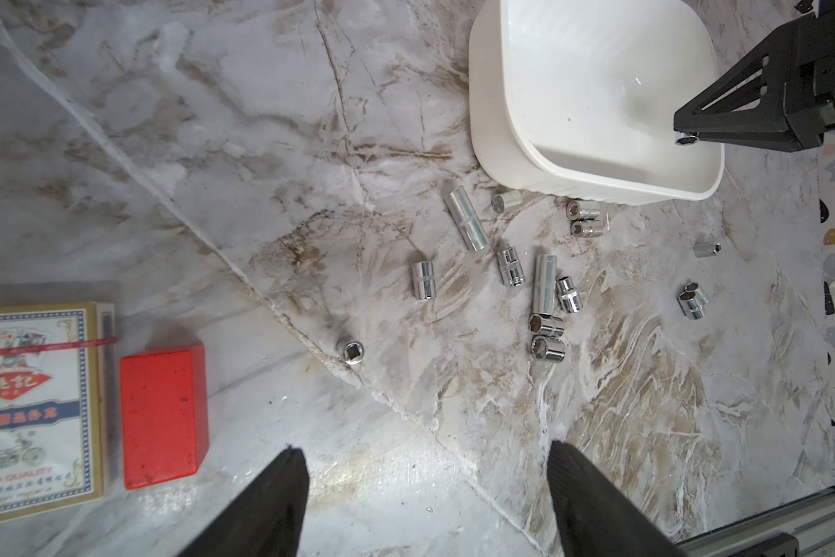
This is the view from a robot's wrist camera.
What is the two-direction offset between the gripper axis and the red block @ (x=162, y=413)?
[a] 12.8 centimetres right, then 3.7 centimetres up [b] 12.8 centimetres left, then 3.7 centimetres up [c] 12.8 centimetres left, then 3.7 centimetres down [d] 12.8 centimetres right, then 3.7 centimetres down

[c] 12.8 centimetres left, then 3.7 centimetres down

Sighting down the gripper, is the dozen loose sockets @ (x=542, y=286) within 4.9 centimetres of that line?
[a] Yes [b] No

[b] No

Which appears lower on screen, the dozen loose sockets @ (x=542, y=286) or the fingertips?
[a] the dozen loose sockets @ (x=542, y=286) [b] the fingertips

[b] the fingertips

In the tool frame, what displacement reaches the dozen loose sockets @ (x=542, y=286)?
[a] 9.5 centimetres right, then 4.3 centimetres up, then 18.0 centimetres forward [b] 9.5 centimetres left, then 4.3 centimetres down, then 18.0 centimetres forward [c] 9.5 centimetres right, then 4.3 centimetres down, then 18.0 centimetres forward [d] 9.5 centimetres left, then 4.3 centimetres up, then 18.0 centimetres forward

[c] 9.5 centimetres right, then 4.3 centimetres down, then 18.0 centimetres forward

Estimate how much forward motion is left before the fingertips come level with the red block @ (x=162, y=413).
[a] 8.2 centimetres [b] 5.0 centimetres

[b] 5.0 centimetres

